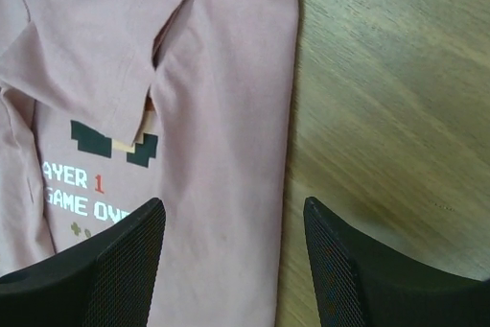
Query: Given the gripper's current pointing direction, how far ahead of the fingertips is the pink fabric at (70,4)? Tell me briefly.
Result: Close to 5 inches.
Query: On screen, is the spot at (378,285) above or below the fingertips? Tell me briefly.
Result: In the shot, the spot at (378,285) is below the fingertips.
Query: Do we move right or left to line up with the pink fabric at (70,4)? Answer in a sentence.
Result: Pretty sure it's left.
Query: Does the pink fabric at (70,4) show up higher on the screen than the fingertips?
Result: Yes.
